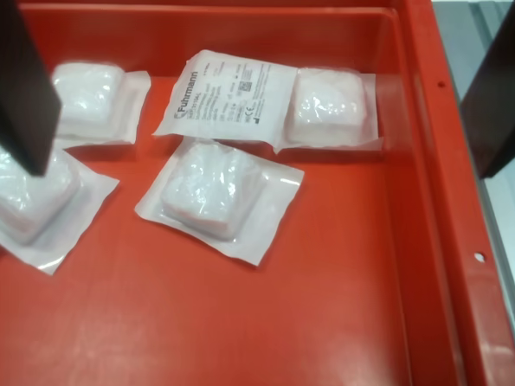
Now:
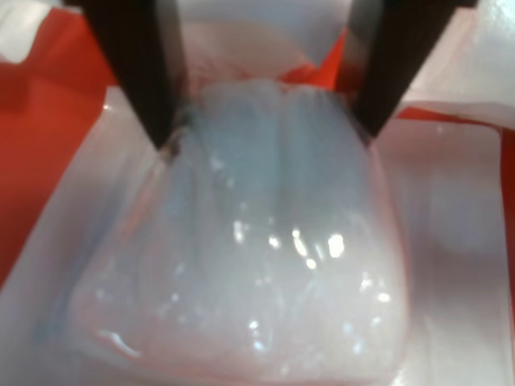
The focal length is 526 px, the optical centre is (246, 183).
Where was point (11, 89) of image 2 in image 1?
[132, 153]
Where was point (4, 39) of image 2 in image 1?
[127, 135]
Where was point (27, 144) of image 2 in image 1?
[144, 172]
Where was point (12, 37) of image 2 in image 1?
[129, 134]
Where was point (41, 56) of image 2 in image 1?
[139, 139]
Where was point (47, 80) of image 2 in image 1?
[144, 148]
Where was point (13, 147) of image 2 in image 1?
[140, 174]
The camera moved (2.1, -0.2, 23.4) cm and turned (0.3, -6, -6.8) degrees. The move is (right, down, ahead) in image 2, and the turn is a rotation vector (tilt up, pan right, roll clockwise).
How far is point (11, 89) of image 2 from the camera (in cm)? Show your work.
Same point in image 1: (132, 153)
Lens distortion: small
Corrected for the turn = (132, 153) rotated by (-0.3, 6, 6.8) degrees = (193, 146)
Parallax in x = 193 − 11 = 182 px
Pixels from centre = 193 − 246 = -53 px
Depth = (focal length × move right − pixels from centre × move ahead) / parallax = (526 × 2.1 − (-53) × 23.4) / 182 = (1104.6 − (-1240.2)) / 182 = 2344.8 / 182 = 12.9 cm
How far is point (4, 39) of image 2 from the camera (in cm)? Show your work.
Same point in image 1: (127, 135)
Lens distortion: small
Corrected for the turn = (127, 135) rotated by (-0.3, 6, 6.8) degrees = (190, 128)
Parallax in x = 190 − 4 = 186 px
Pixels from centre = 190 − 246 = -56 px
Depth = (focal length × move right − pixels from centre × move ahead) / parallax = (526 × 2.1 − (-56) × 23.4) / 186 = (1104.6 − (-1310.4)) / 186 = 2415 / 186 = 13.0 cm
